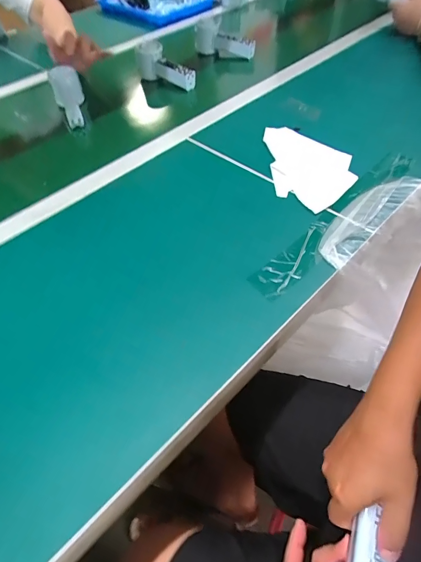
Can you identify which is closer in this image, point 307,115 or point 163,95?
point 307,115

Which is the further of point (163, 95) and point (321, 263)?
point (163, 95)

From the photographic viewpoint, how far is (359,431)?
0.328 m

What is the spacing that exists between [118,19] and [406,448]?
1343mm

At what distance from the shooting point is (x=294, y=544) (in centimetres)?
38.0

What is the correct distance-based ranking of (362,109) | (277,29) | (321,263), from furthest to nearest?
(277,29) → (362,109) → (321,263)

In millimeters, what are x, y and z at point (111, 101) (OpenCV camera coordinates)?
(-272, -491, 962)

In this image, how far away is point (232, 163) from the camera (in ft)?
1.834

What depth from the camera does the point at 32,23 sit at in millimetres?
911

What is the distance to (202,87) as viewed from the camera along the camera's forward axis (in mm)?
1007

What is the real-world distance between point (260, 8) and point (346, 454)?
4.763ft

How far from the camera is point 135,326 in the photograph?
1.936 ft

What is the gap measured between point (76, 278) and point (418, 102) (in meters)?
0.746

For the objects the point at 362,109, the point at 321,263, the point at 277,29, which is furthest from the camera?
the point at 277,29

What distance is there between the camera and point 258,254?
1.788 ft

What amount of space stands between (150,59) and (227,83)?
271 millimetres

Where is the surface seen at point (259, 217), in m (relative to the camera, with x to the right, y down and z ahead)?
(0.074, -0.096, 0.530)

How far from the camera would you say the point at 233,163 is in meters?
0.559

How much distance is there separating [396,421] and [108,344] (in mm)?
419

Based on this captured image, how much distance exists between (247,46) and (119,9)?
0.564 meters

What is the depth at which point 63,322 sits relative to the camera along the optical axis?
0.542 meters

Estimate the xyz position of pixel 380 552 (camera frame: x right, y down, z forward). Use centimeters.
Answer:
(15.6, 24.8, 32.1)
